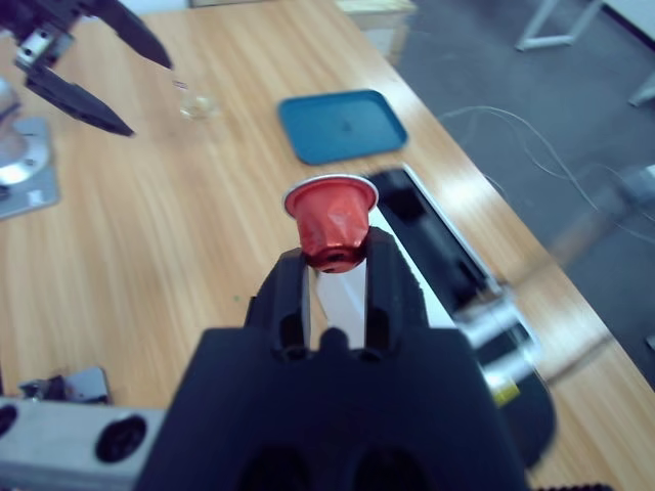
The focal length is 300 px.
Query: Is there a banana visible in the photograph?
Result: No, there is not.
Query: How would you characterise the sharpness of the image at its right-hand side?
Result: The right-hand side of the image appears noticeably blurred.
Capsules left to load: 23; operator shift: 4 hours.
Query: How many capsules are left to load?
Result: 23 capsules
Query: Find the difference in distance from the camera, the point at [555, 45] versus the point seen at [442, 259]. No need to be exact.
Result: Roughly 237 cm
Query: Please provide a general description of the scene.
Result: A dark gripper holds a red capsule with a silvery rim above a light wooden table. A blue tray and a dark device lie on the table, and another dark gripper is visible at the upper left. A grey floor with a pale cable on it can be seen beyond the table.
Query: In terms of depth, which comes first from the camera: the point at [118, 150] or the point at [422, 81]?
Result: The point at [118, 150]
